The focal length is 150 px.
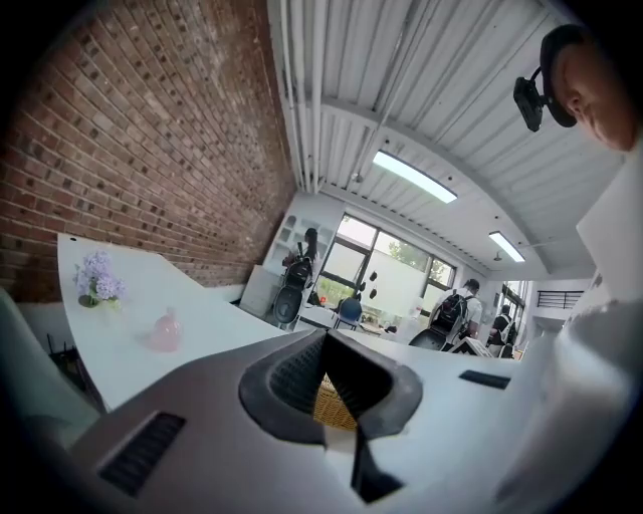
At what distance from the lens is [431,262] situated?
3522 mm

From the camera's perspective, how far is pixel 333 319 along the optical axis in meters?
2.906

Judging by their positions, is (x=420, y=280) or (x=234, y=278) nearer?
(x=234, y=278)

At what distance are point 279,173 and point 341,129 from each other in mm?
1095

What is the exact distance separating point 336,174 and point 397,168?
1491 mm

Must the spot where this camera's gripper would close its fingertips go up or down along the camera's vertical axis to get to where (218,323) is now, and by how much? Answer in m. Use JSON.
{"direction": "down", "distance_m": 0.196}

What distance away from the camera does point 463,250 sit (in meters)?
3.163

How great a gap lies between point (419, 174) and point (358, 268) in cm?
236.4

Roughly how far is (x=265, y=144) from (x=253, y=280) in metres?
1.948

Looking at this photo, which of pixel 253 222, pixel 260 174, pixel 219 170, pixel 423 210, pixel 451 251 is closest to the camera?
pixel 219 170

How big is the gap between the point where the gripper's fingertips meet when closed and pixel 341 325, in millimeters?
3092

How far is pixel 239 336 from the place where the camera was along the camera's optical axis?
17.59 inches

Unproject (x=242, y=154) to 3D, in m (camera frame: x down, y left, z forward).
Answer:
(-0.964, 0.787, 1.198)

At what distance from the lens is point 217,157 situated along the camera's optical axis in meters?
0.948

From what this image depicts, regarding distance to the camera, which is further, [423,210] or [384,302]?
[384,302]

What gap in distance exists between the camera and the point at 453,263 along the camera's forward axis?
136.11 inches

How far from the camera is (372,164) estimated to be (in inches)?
86.30

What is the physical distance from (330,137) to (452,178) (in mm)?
1898

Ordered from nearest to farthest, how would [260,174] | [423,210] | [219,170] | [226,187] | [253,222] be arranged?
[219,170] < [226,187] < [260,174] < [253,222] < [423,210]

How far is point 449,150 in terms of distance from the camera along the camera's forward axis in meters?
1.300

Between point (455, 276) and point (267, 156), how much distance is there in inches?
197.48

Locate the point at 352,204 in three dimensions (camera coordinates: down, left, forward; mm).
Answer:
(-1114, -610, 3253)

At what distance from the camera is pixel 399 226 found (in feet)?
10.859

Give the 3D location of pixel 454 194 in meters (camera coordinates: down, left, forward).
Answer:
(-0.759, -1.637, 1.495)

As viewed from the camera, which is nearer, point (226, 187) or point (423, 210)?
point (226, 187)

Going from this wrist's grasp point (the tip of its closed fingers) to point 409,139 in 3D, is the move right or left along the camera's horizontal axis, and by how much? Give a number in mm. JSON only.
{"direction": "right", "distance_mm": 916}

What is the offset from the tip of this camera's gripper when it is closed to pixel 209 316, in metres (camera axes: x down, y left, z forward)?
(0.178, 0.433, 0.349)
